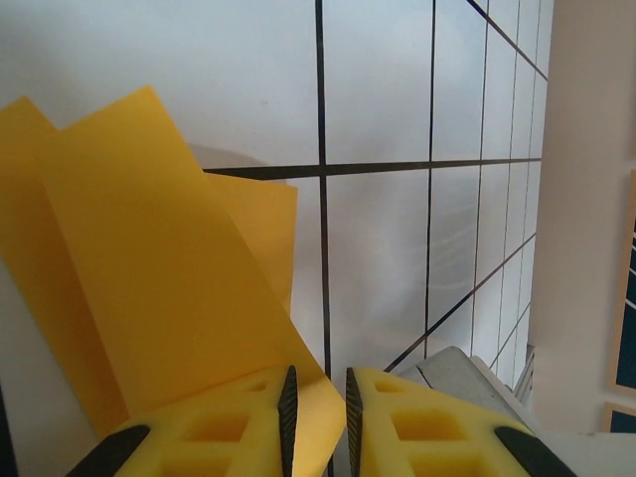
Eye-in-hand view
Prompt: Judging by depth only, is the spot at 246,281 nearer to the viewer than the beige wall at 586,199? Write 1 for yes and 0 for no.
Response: 1

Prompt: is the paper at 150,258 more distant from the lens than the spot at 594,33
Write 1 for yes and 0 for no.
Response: 0

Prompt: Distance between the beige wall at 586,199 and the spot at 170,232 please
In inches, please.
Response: About 25.3 inches

